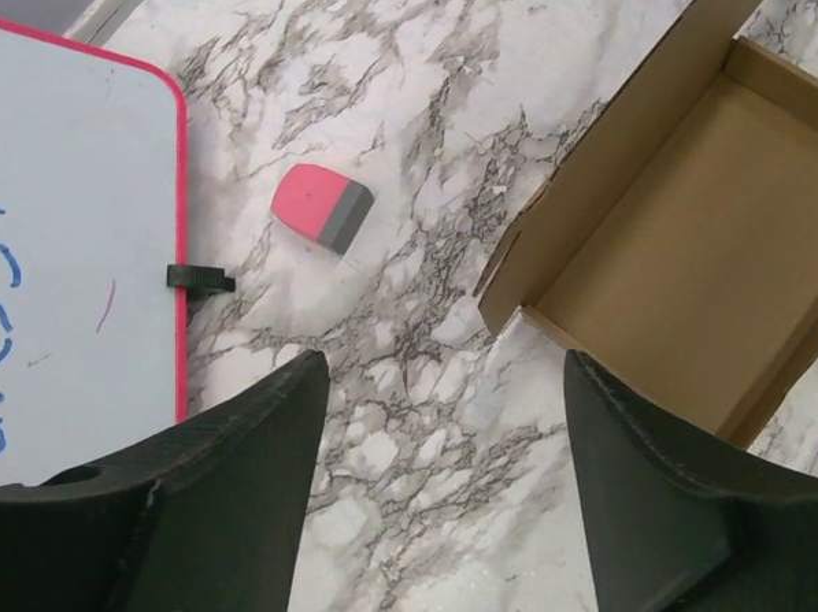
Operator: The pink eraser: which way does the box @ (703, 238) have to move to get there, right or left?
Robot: left
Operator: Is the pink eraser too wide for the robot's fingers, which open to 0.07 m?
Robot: no
